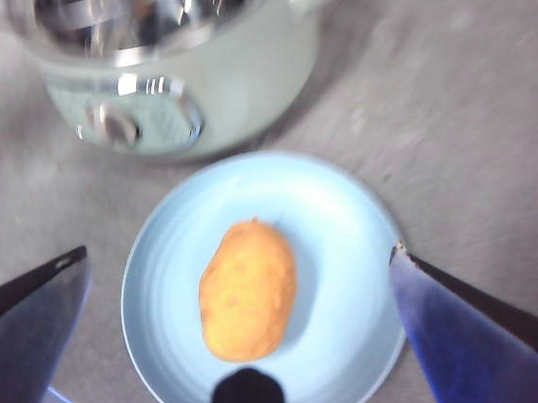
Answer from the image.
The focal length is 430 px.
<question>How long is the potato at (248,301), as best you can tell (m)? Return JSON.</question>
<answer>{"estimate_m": 0.092}</answer>
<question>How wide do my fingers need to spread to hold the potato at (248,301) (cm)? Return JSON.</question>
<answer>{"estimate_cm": 6.5}</answer>
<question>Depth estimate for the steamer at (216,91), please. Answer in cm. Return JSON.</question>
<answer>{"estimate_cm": 31.1}</answer>
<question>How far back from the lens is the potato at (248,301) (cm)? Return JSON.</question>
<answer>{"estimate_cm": 26.6}</answer>
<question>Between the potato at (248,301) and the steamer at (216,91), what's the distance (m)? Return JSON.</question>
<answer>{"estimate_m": 0.148}</answer>
